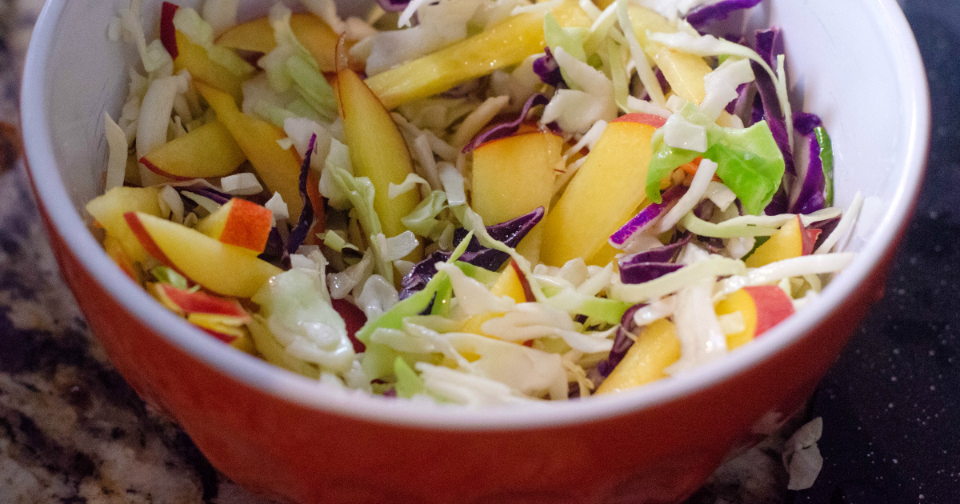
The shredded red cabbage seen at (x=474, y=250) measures 11 mm across.
